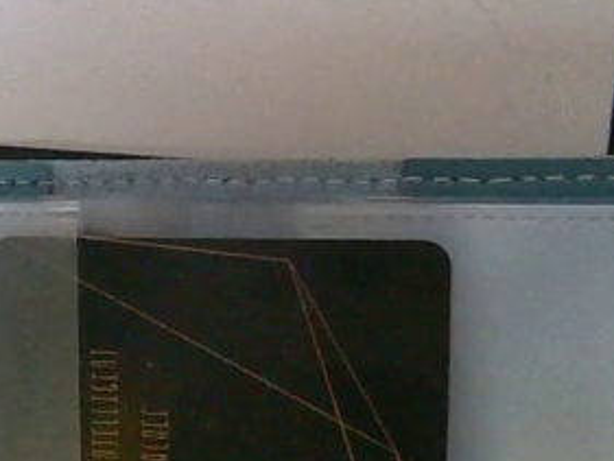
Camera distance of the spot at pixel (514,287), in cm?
10.3 cm.

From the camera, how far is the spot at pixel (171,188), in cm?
10.5 cm.

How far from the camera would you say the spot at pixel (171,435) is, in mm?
103 mm.

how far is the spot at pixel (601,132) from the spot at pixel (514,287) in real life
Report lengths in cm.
2.0 cm.

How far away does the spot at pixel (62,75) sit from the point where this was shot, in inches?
4.3 in.

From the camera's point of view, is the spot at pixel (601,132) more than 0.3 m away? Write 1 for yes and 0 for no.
0

